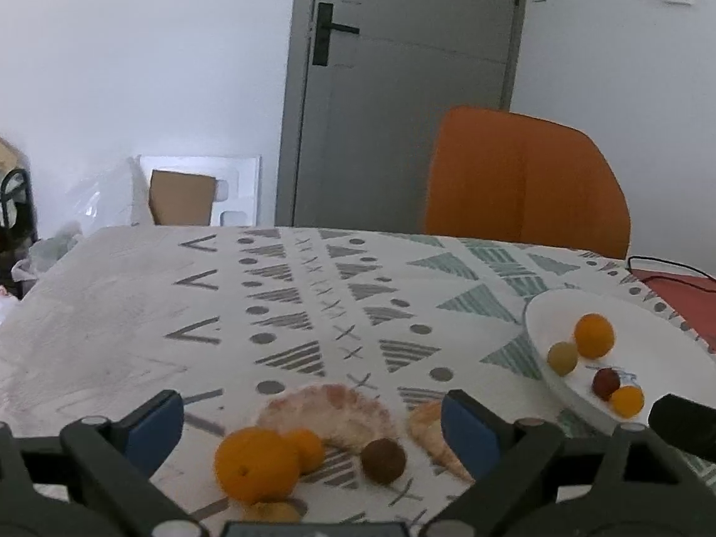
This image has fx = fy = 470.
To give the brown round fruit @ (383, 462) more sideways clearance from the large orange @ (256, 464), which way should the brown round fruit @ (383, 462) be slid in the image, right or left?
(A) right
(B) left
(A)

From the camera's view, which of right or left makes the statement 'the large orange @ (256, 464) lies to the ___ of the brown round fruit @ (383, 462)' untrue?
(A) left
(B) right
(B)

